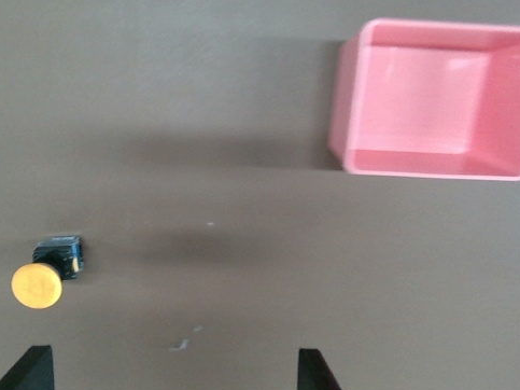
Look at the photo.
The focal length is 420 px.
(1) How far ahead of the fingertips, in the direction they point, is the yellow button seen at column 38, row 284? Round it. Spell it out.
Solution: sixteen centimetres
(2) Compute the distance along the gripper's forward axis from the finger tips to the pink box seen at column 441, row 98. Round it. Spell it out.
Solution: twenty-two centimetres
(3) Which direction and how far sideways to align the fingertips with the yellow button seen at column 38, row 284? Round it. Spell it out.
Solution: left twelve centimetres
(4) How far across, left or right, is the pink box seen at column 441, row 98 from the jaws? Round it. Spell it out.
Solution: right twenty-two centimetres
